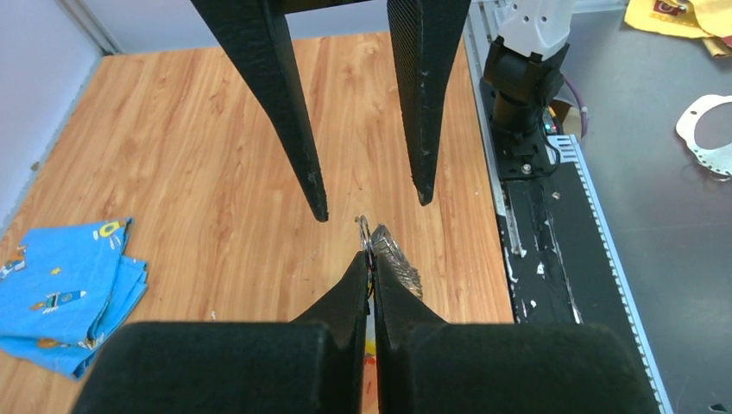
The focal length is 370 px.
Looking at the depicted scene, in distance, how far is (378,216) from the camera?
1.627ft

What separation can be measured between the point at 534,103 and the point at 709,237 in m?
0.258

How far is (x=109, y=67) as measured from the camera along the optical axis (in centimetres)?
72.3

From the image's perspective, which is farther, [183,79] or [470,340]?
[183,79]

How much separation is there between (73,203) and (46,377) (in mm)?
253

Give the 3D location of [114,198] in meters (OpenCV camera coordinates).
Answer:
(-0.390, -0.018, 0.557)

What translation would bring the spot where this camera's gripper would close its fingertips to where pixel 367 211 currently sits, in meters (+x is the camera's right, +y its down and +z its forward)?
(-0.006, -0.017, 0.352)

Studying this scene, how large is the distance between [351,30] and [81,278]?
616 mm

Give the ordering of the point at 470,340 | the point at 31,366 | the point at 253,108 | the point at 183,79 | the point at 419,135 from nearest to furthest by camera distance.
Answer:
the point at 470,340
the point at 419,135
the point at 31,366
the point at 253,108
the point at 183,79

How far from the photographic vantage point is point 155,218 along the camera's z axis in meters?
0.531

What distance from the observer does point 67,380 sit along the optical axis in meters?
0.428

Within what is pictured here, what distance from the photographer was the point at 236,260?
48.4cm

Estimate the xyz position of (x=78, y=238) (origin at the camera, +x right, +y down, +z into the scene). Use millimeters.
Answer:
(-410, 39, 513)

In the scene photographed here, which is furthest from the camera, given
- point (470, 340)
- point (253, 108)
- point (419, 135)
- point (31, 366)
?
point (253, 108)

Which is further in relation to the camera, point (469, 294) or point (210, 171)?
point (210, 171)

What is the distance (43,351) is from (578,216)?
0.664m

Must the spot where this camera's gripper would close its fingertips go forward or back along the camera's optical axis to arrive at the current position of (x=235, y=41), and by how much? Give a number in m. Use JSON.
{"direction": "back", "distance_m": 0.061}

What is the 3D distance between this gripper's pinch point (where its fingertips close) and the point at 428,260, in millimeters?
319

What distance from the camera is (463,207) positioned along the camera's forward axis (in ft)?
1.609

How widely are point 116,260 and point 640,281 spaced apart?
25.49 inches

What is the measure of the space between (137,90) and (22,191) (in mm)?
246

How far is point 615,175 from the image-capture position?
49.1 centimetres

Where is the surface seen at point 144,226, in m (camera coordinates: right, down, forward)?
(-0.324, 0.022, 0.526)

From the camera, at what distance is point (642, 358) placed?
379 millimetres

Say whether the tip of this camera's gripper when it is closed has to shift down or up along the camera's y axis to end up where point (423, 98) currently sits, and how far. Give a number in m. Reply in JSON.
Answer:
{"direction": "up", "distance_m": 0.049}

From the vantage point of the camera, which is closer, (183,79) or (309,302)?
(309,302)

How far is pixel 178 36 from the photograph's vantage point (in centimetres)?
76.3
